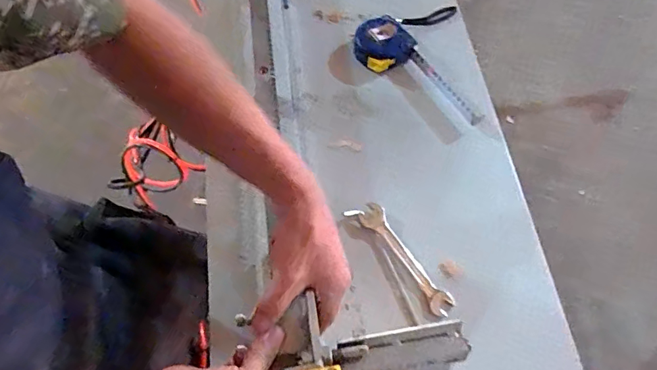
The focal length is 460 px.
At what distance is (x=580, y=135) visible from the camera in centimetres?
160.9

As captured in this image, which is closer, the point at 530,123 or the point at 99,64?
the point at 99,64

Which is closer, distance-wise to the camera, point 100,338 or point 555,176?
point 100,338

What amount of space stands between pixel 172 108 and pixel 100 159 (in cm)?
127.8

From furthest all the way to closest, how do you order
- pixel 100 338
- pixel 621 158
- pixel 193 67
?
pixel 621 158
pixel 100 338
pixel 193 67

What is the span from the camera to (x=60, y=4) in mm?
305

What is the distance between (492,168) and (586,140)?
1.219 metres

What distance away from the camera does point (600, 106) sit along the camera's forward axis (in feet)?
5.807

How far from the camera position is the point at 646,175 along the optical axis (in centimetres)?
155.5

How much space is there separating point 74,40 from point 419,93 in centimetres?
44.7

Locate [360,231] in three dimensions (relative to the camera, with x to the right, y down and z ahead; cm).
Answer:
(3.8, 5.6, 55.8)

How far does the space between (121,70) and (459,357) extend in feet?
1.291

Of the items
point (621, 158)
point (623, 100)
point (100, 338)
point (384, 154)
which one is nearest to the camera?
point (100, 338)

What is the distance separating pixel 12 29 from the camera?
0.303 m

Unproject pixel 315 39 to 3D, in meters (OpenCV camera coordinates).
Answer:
(-0.020, -0.213, 0.681)

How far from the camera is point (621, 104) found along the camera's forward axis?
194.2 centimetres

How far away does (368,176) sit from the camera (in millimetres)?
594

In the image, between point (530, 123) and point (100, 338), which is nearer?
point (100, 338)

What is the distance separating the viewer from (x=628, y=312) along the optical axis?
4.340ft

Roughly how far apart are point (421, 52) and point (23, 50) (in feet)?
1.584

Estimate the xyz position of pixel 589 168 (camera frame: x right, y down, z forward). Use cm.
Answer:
(91.4, -5.9, 162.0)

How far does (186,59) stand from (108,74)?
7.2cm

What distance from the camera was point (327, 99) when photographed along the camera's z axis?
2.098ft
